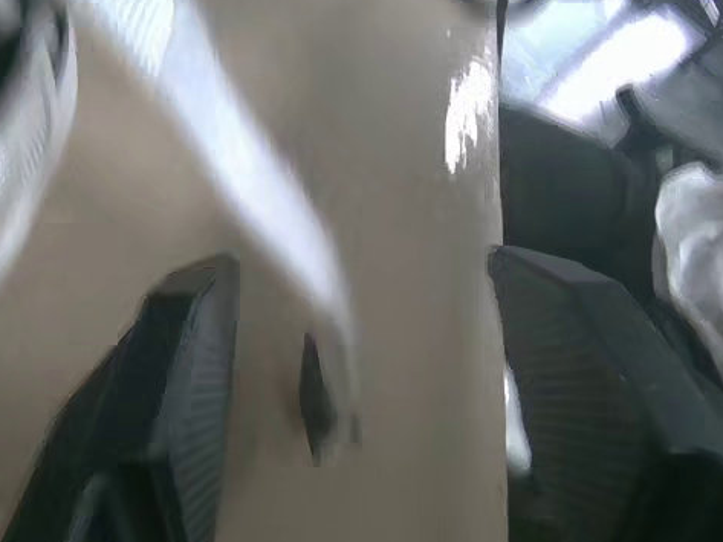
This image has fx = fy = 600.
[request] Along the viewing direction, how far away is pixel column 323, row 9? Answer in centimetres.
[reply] 23 centimetres
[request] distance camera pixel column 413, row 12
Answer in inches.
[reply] 10 inches
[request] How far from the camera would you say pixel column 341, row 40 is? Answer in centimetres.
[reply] 23 centimetres
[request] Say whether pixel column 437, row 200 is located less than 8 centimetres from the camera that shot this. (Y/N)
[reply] N
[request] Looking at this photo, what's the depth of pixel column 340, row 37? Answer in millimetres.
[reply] 229 millimetres
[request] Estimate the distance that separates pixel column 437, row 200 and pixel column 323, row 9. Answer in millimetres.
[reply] 93 millimetres
